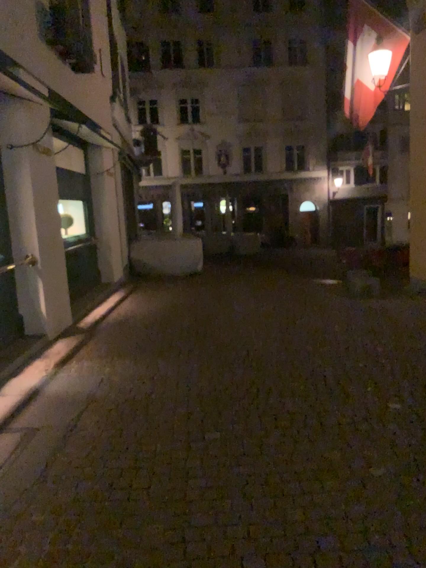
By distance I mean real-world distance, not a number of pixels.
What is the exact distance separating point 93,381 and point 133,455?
1385mm

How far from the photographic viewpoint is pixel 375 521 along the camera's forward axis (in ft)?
7.43

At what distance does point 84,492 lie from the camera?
8.35ft

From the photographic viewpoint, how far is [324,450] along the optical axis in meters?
2.92

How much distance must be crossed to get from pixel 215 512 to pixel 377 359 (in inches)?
107

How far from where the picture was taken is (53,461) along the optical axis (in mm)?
2844

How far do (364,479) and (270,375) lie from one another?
5.64ft

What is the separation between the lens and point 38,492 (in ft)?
8.32

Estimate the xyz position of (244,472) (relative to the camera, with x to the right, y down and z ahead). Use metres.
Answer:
(0.18, 1.11, 2.72)

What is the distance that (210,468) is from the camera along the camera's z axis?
9.14ft

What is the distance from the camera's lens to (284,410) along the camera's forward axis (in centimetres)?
353

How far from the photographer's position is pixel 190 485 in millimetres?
2609

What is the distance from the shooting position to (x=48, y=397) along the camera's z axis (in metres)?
3.84

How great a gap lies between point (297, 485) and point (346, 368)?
1.97 metres

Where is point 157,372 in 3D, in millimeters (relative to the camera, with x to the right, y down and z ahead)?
(-508, 886, 4445)

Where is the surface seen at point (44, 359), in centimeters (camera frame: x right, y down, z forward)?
(-170, 83, 482)
